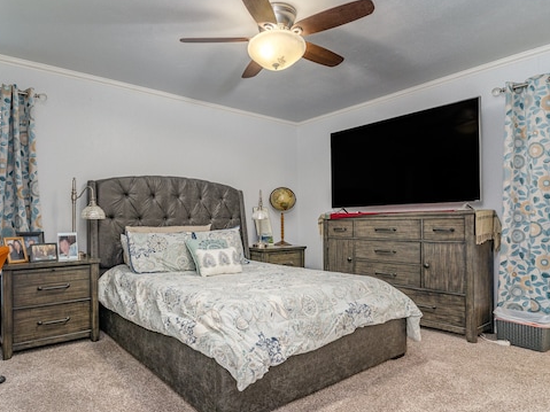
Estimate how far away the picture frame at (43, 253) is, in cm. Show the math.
Opposite edges: (29, 253), (57, 251)
Real size: about 23.2 cm
Size in pixels = sqrt((57 - 29)^2 + (253 - 251)^2) = 28 px
Focal length: about 360 px
Depth = focal length * real size / size in pixels = 360 * 23.2 / 28 = 298.3 cm
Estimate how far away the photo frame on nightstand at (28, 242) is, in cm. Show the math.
Opposite edges: (15, 235), (43, 235)
Real size: about 22.9 cm
Size in pixels = 43 - 15 = 28 px
Depth = focal length * real size / size in pixels = 360 * 22.9 / 28 = 294.4 cm
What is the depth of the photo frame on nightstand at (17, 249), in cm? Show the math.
Opposite edges: (15, 236), (15, 263)
Real size: about 21.2 cm
Size in pixels = 263 - 236 = 27 px
Depth = focal length * real size / size in pixels = 360 * 21.2 / 27 = 282.7 cm
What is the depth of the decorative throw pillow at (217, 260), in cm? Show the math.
Opposite edges: (195, 263), (240, 260)
Real size: about 36.5 cm
Size in pixels = sqrt((240 - 195)^2 + (263 - 260)^2) = 45 px
Depth = focal length * real size / size in pixels = 360 * 36.5 / 45 = 292.0 cm
